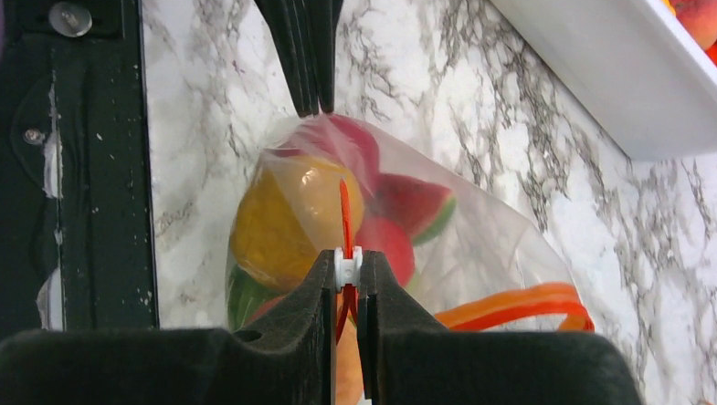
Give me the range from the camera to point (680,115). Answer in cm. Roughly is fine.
36 centimeters.
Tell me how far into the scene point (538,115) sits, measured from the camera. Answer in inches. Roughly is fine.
Close to 17 inches.
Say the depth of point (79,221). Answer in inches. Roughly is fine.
Point (79,221) sits about 12 inches away.
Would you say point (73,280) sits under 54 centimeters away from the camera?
yes
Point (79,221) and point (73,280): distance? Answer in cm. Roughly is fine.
Somewhere around 5 centimeters.
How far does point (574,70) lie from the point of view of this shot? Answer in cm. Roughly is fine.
Depth: 42 centimeters.
